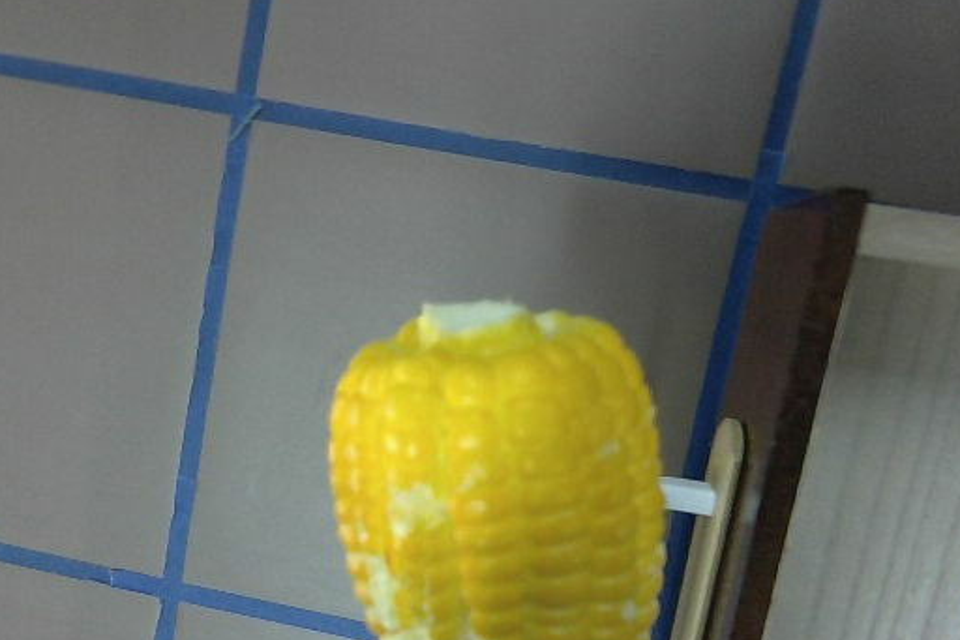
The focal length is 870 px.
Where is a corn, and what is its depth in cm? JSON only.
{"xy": [492, 455], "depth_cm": 11.3}
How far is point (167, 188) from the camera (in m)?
0.418
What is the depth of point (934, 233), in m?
0.219
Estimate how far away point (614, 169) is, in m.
0.393
